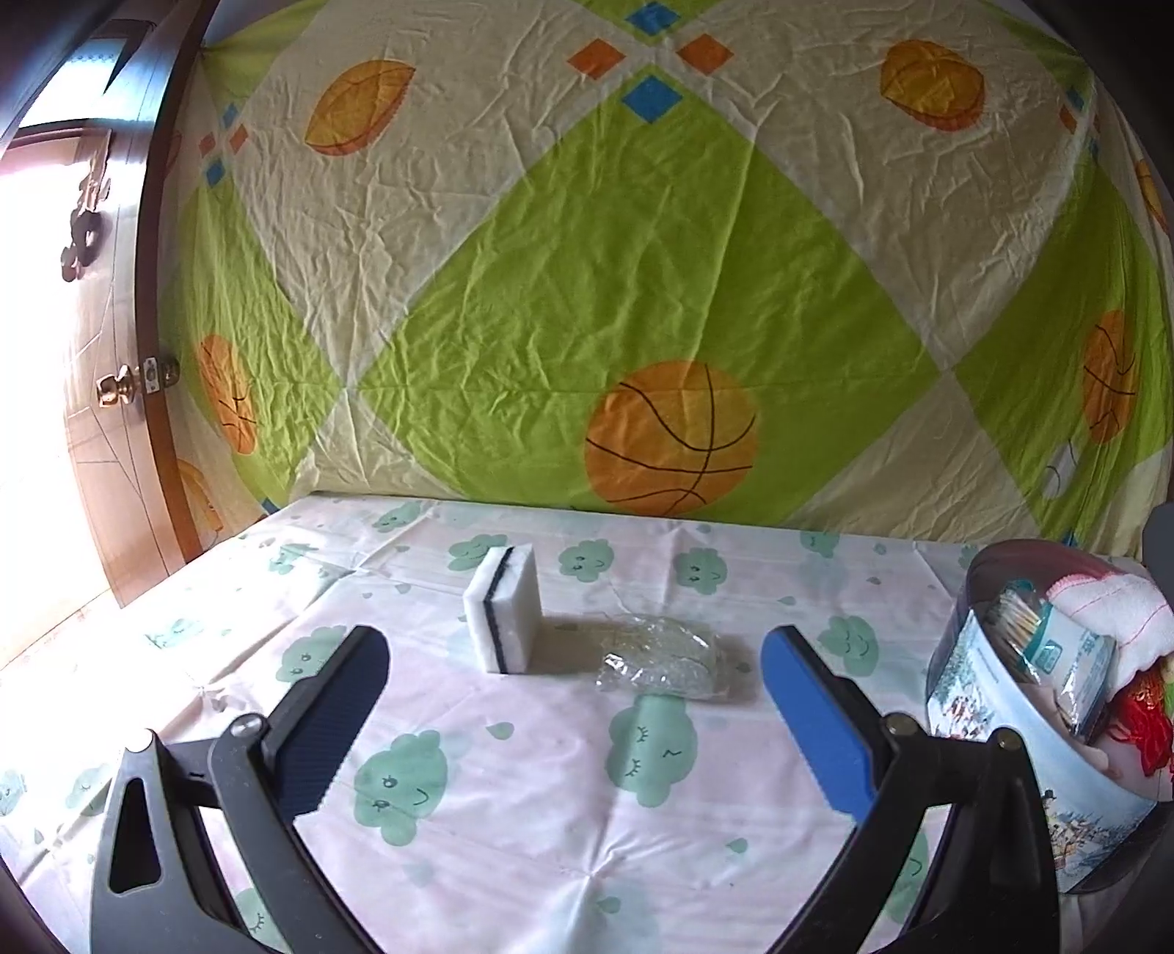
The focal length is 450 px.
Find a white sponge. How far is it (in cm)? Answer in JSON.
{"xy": [503, 610], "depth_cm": 22.2}
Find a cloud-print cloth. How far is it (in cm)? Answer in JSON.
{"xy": [514, 808], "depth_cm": 15.8}
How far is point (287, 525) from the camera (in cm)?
43.0
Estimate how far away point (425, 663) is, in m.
0.247
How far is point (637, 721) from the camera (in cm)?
20.5
